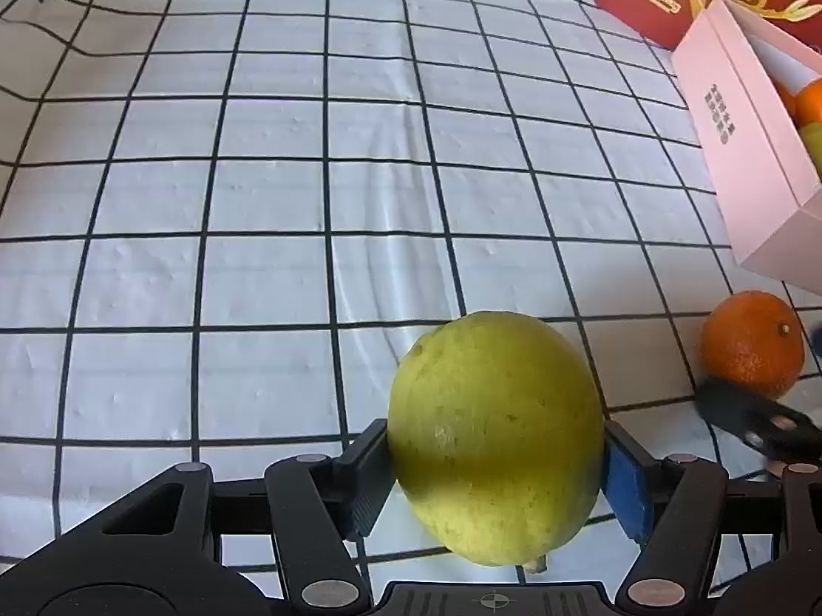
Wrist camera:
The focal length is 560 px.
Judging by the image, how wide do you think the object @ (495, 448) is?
roughly 2.0 in

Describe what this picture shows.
A black gripper is around a round yellow-green fruit on a white cloth with a black grid, with a small orange fruit and a pink box holding more fruit to the right.

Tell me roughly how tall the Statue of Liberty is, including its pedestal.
The Statue of Liberty is about 93 meters tall from the ground to the tip of the torch.

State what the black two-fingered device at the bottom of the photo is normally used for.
It is a gripper, used for grasping and holding objects.

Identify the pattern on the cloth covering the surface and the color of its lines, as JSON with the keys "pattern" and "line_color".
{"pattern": "grid", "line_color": "black"}

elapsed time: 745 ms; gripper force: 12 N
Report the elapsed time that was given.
745 ms

